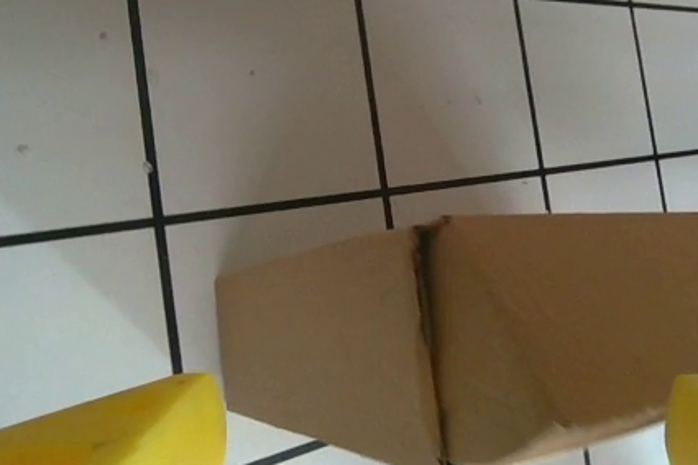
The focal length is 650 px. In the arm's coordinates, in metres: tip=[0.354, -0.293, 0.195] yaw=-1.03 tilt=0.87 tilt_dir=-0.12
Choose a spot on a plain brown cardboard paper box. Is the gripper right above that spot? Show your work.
Plain brown cardboard paper box: pixel (460, 345)
Spot straight below the gripper: (154, 335)
Error right in the picture ≈ 0.024 m
Error up in the picture ≈ 0.005 m
Picture right, in the arm's axes = (cos(yaw), sin(yaw)) = (cos(-1.03), sin(-1.03)) = (0.515, -0.857)
Picture up, in the arm's axes = (-sin(yaw), cos(yaw)) = (0.857, 0.515)
Move = error right × picture right + error up × picture up = 0.024 × (0.515, -0.857) + 0.005 × (0.857, 0.515) = (0.017, -0.018) m
Goal = tip + move = (0.354, -0.293) + (0.017, -0.018) = (0.371, -0.311) m
Distance to move = √(0.017² + (-0.018)²) = 0.025 m
Lined up (within 0.02 m)? 0.025 ≥ 0.02, so no
